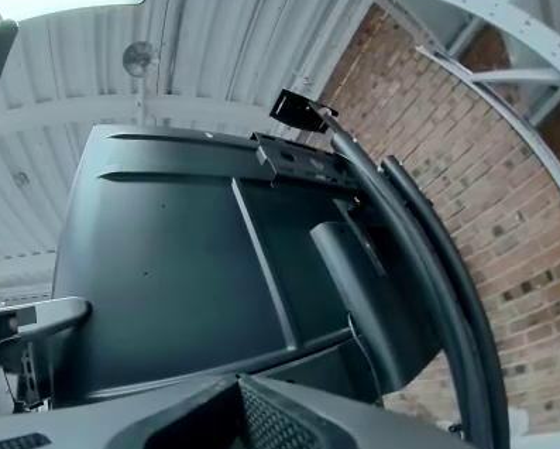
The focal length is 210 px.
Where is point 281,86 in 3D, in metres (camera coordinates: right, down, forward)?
(0.046, -1.159, 1.738)

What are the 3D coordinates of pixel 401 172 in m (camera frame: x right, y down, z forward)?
(0.325, -0.146, 0.564)

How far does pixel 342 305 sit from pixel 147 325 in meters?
0.279

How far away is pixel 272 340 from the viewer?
8.54 inches

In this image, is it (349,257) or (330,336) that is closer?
(330,336)

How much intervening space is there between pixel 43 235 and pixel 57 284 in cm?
297.9

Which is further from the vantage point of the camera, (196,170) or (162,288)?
(196,170)

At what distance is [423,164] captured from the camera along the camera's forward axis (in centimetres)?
96.3

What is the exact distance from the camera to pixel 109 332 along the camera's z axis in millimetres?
152

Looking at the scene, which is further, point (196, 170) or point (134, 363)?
point (196, 170)

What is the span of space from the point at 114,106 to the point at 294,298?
5.610 ft

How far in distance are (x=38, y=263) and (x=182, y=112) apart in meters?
2.820

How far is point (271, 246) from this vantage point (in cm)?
33.2

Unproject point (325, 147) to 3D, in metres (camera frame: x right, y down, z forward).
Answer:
(0.316, -0.533, 1.509)

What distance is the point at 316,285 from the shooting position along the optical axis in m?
0.322

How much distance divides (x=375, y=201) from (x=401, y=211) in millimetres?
51

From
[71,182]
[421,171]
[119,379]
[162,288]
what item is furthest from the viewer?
[71,182]

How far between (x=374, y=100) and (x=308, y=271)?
48.73 inches

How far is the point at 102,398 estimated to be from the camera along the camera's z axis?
109mm

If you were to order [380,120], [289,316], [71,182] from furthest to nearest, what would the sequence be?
[71,182], [380,120], [289,316]

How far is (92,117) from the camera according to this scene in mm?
1099

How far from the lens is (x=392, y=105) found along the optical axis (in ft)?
3.513

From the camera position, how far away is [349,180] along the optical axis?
1.447ft
